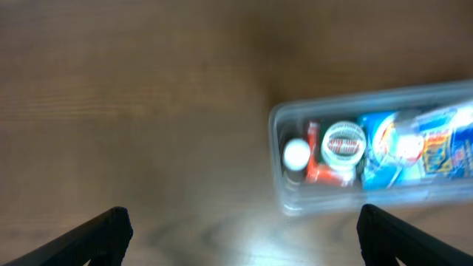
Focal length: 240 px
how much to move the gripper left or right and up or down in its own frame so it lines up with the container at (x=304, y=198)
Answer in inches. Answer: right 4.2, down 7.4
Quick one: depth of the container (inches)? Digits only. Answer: 15.1
